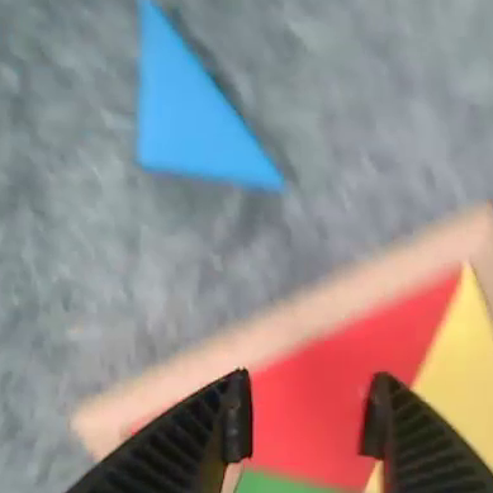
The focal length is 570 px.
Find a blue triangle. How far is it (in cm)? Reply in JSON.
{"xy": [189, 123], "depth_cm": 13.4}
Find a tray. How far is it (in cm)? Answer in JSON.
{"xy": [297, 317], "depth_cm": 15.4}
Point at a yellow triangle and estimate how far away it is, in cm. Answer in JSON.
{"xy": [474, 378], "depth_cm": 16.3}
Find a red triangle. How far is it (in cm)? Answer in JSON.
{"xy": [322, 390], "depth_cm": 16.1}
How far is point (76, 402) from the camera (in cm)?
16.3
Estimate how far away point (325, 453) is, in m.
0.167
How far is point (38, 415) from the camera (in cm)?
16.4
